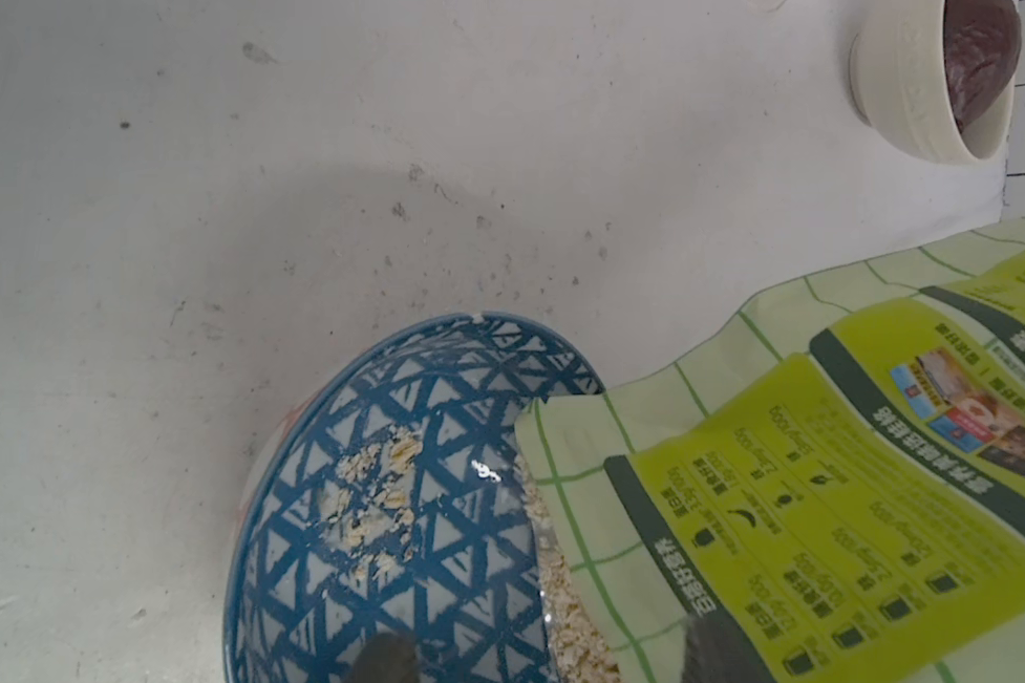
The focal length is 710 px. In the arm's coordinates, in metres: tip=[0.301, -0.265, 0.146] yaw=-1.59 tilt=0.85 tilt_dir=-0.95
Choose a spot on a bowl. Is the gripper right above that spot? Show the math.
Bowl: pixel (898, 49)
Going straight down, the gripper lands at: (264, 496)
Gap right in the image ≈ 0.335 m
Gap up in the image ≈ 0.147 m
Image right, in the arm's axes = (cos(yaw), sin(yaw)) = (cos(-1.59), sin(-1.59)) = (-0.019, -1.000)
Image up, in the arm's axes = (-sin(yaw), cos(yaw)) = (1.000, -0.019)
Move = gap right * image right + gap up * image up = 0.335 * (-0.019, -1.000) + 0.147 * (1.000, -0.019) = (0.141, -0.338) m
Goal = tip + move = (0.301, -0.265) + (0.141, -0.338) = (0.442, -0.603) m
Length of the move = sqrt(0.141^2 + (-0.338)^2) = 0.366 m
Lined up (within 0.02 m)? 0.366 >= 0.02, so no
